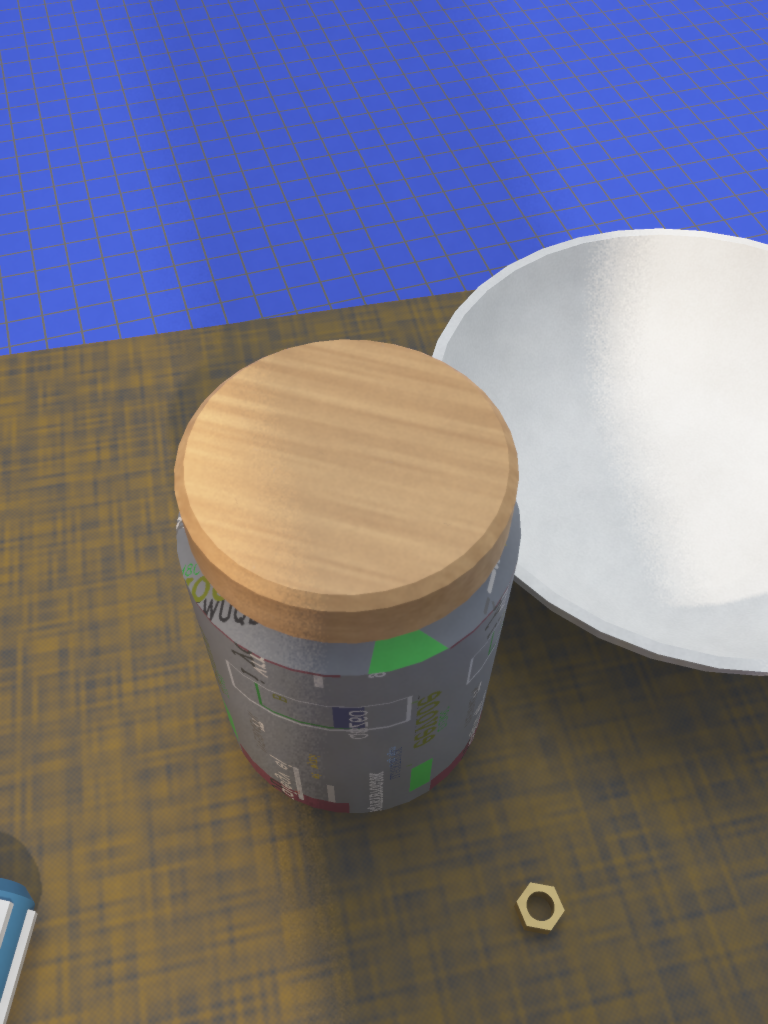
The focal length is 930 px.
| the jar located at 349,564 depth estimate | 15 cm |
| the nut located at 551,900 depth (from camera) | 22 cm |
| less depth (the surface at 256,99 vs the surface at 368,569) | the surface at 368,569 |
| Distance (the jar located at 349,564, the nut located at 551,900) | 11 cm |
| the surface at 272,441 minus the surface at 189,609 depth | -10 cm |
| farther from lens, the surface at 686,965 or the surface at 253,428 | the surface at 686,965 |
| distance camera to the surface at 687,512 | 28 cm |
